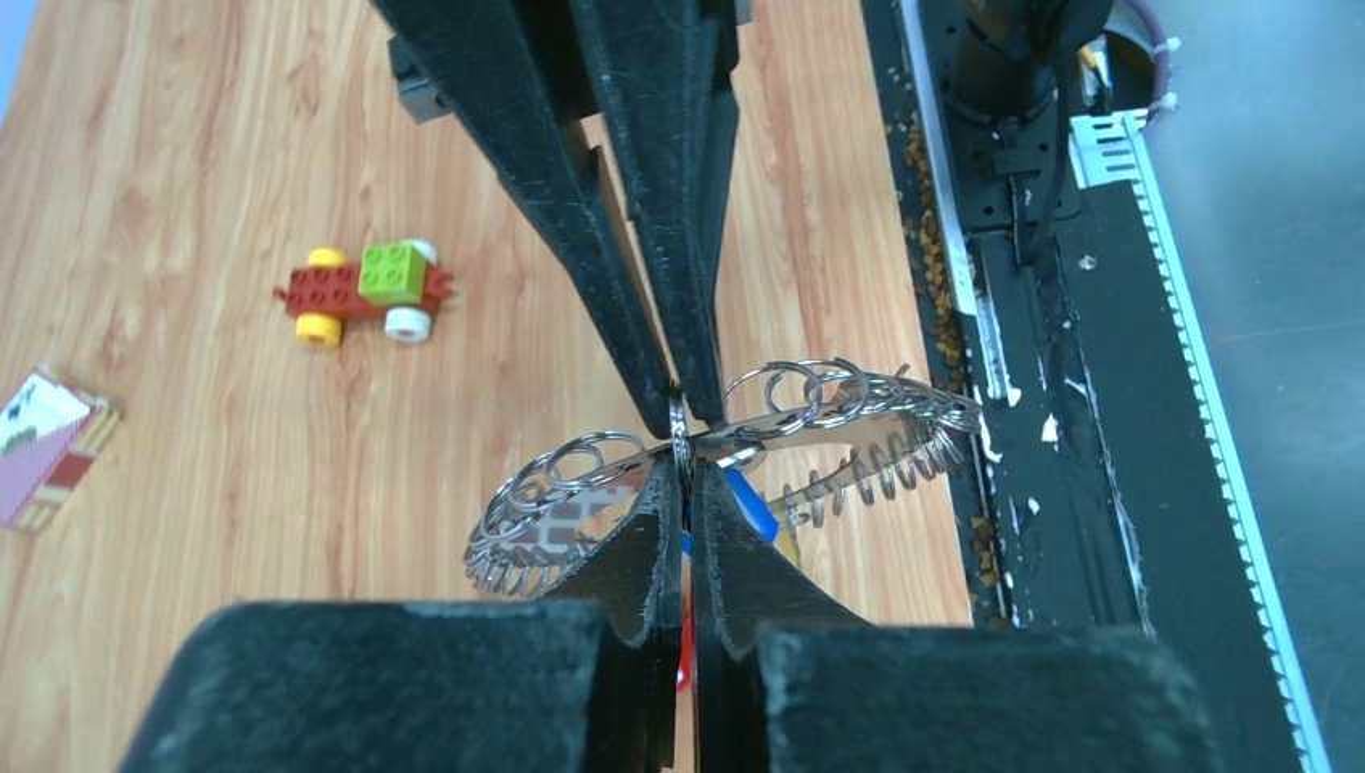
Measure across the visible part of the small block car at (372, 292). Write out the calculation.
Actual size ≈ 11.7 cm
Endpoints: (276, 296), (449, 290)
Apparent size = sqrt((449 - 276)^2 + (296 - 290)^2) = 173 px
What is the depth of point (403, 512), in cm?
42.6
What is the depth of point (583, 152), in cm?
11.5
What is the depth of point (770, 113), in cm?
47.8
